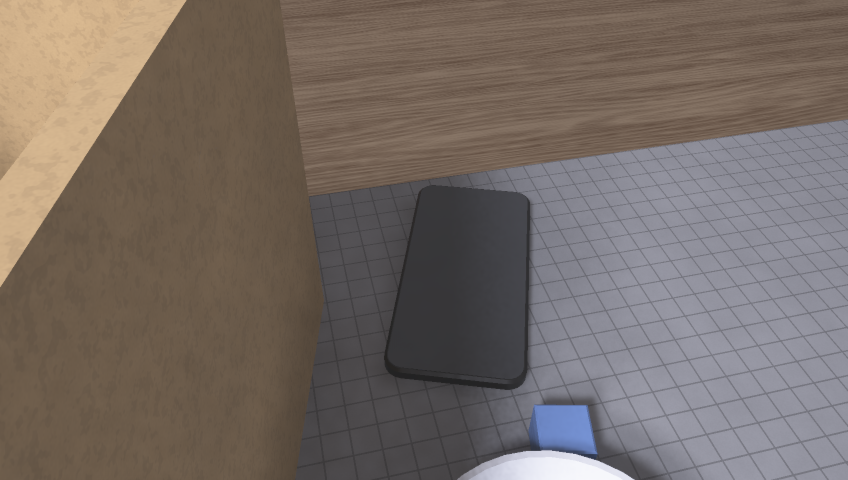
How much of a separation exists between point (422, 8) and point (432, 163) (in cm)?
85.9

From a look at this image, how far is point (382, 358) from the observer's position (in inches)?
13.90

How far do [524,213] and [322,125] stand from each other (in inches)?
52.58

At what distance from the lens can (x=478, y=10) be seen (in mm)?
2194

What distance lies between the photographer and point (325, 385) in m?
0.341

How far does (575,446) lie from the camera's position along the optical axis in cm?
28.9

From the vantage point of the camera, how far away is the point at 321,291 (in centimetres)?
37.3

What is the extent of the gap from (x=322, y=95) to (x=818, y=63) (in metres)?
1.448

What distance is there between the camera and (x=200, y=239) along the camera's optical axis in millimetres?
173

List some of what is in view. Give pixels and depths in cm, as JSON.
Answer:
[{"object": "cube", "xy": [562, 430], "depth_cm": 29.5}]

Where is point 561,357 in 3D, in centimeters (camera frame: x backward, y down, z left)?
(-35.4, 6.3, -7.4)

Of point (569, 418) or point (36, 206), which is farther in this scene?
point (569, 418)

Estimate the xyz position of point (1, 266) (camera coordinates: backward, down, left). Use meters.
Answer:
(-0.095, 0.004, 0.061)

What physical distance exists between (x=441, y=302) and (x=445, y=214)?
0.247 feet

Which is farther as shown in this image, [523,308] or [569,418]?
[523,308]

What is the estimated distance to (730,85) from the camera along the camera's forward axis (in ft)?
6.067

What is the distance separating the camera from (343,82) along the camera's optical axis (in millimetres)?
1850

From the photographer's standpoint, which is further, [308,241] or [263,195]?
[308,241]
